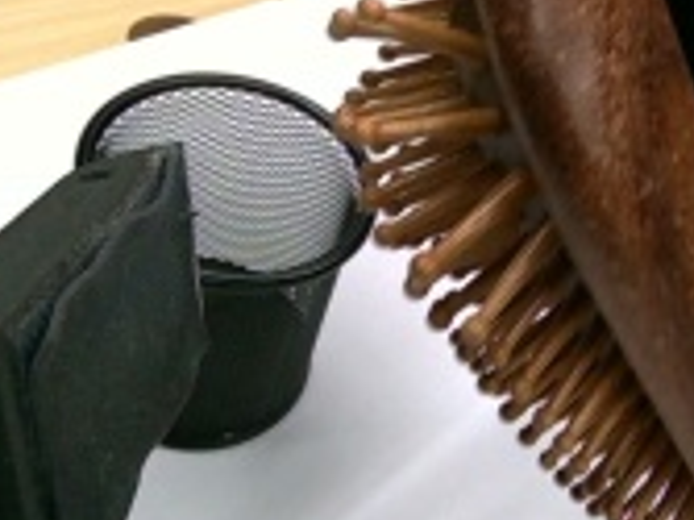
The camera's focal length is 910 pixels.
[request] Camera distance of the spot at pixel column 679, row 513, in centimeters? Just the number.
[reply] 14.1
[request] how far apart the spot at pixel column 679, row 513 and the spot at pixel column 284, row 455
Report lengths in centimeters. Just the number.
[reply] 21.0
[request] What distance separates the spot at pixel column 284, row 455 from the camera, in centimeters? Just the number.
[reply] 33.5
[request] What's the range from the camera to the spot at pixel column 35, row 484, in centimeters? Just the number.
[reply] 7.7
